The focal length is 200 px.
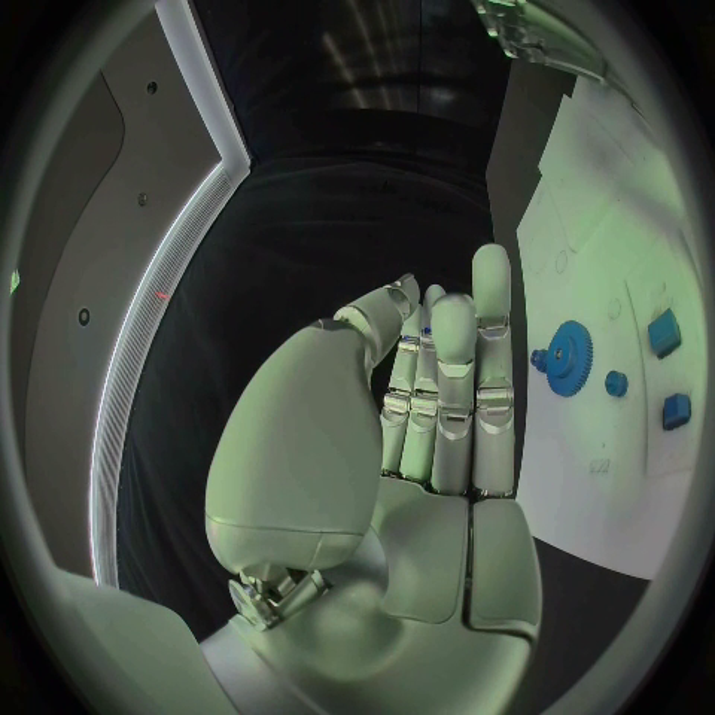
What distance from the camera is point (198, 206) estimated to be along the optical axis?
3.829 feet

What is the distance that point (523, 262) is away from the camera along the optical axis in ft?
0.857

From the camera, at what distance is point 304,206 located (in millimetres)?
961

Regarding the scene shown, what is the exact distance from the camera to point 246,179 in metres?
1.319

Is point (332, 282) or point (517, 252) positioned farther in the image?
point (332, 282)

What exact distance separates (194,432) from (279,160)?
5.340 feet

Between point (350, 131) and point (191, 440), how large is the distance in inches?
64.32

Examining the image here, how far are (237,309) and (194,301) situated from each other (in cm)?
48.0

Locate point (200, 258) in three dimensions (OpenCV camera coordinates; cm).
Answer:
(-117.6, -59.0, 114.8)

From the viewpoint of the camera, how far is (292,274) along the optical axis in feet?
2.766

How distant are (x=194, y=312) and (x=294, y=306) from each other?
2.521 ft

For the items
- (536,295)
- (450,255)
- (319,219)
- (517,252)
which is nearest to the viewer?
(536,295)

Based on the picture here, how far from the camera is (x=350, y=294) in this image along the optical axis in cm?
74.5

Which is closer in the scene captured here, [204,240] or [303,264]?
[303,264]

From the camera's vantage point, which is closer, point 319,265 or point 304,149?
point 319,265

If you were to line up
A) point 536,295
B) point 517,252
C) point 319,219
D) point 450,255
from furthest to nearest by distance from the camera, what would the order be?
point 319,219, point 450,255, point 517,252, point 536,295

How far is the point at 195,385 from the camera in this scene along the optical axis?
2.696 ft

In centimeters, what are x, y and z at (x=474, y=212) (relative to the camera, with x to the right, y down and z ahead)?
(51.1, -52.5, 73.5)

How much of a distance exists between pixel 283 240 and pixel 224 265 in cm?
44.7

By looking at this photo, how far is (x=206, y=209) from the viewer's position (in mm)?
1216

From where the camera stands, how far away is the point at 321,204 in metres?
0.931

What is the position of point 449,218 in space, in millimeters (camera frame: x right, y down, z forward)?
(383, -485, 747)

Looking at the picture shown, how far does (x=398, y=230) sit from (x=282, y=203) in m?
0.744
